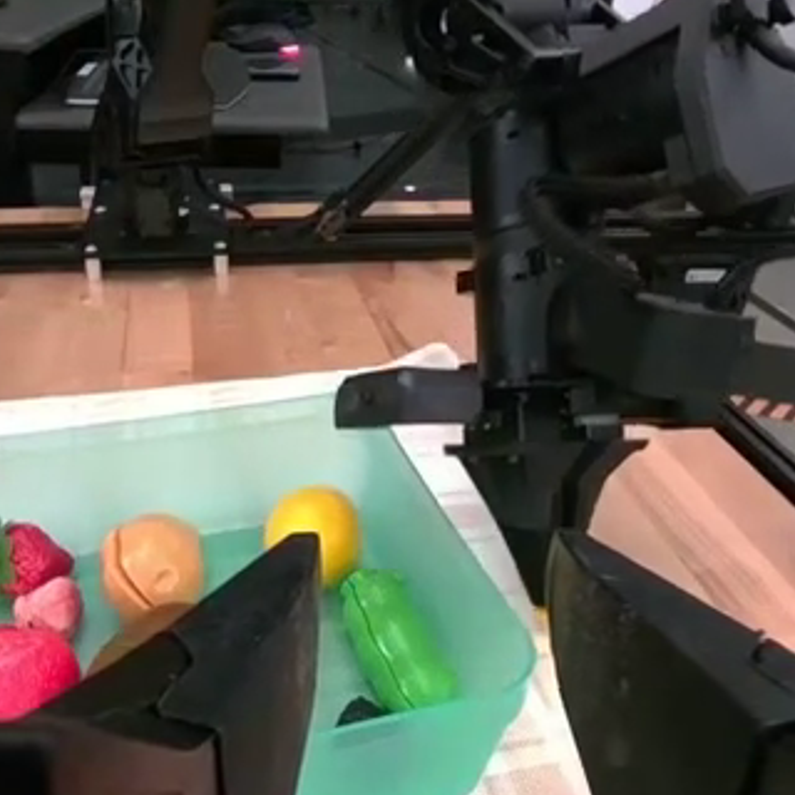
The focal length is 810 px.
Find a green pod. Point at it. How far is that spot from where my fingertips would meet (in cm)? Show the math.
Where the fingertips would meet: at (439, 569), depth ≈ 11.0 cm
Green pod: at (403, 667), depth ≈ 30.4 cm
Forward = object depth - fingertip depth = 30.4 - 11.0 = 19.4 cm
Right of the fingertips ≈ 0.4 cm
Down from the fingertips ≈ 7.1 cm
Total distance = √(forward² + right² + down²) = √(19.4² + 0.4² + 7.1²) = 20.7 cm
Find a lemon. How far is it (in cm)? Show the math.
Pixel: (316, 510)
Edge pixels: (280, 504), (356, 555)
Span in pixels = √((356 - 280)² + (555 - 504)²) = 92 px
True span ≈ 4.1 cm
Depth = focal length × true span / span in pixels = 810 × 4.1 / 92 = 36.1 cm
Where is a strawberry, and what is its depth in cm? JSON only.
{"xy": [23, 557], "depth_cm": 34.3}
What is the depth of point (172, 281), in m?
0.683
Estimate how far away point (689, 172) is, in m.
0.266
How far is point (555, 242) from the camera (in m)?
0.308
